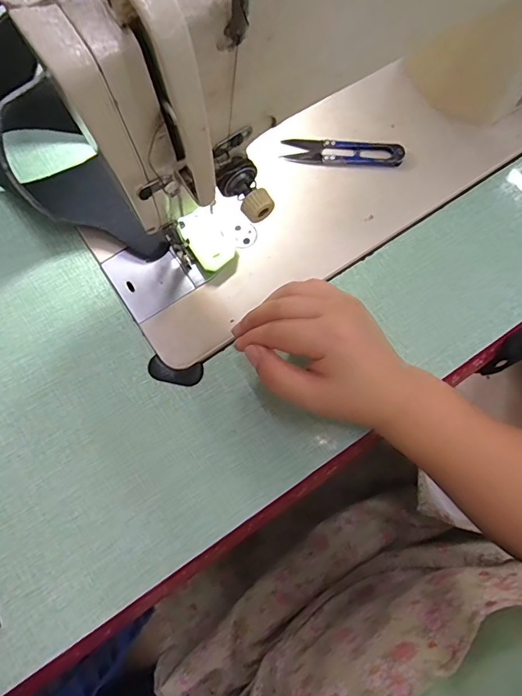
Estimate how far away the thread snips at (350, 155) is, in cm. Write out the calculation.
Edge pixels: (281, 156), (404, 159)
True size ≈ 10.7 cm
Size in pixels = √((404 − 281)² + (159 − 156)²) = 123 px
Focal length ≈ 450 px
Distance = focal length × true size / size in pixels = 450 × 10.7 / 123 = 39.1 cm
